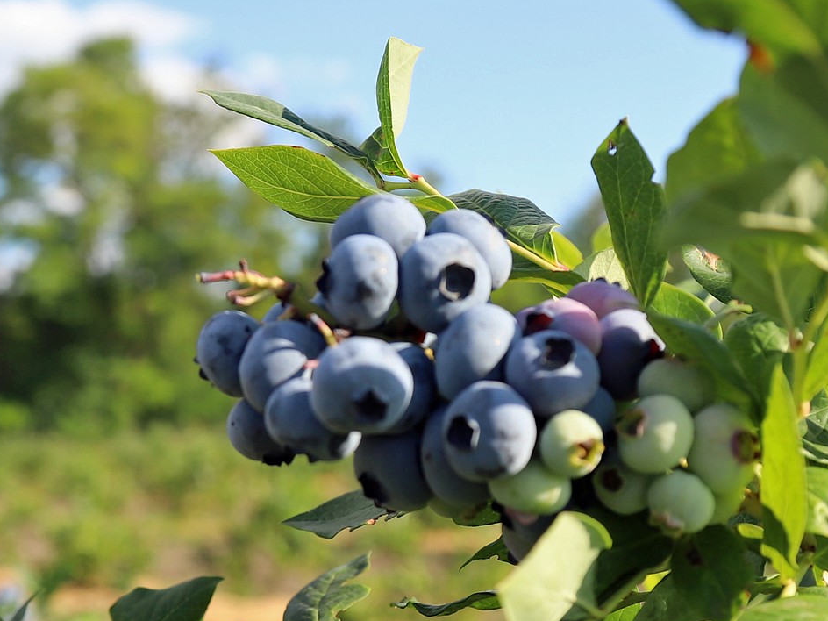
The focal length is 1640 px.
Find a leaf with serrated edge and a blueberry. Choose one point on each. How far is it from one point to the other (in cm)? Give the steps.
Leaf with serrated edge: at (781, 479), depth ≈ 24.1 cm
Blueberry: at (360, 386), depth ≈ 24.1 cm
Difference across the image ≈ 6.3 cm
Depth difference = 24.1 − 24.1 = 0.0 cm
Distance = √(difference across the image² + depth difference²) = √(6.3² + 0.0²) = 6.3 cm
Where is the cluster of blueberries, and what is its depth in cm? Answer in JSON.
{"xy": [477, 383], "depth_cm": 24.7}
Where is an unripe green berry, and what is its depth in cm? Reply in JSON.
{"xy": [724, 448], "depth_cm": 24.5}
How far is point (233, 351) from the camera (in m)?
0.266
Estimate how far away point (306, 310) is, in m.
0.260
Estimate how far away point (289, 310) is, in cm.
26.1
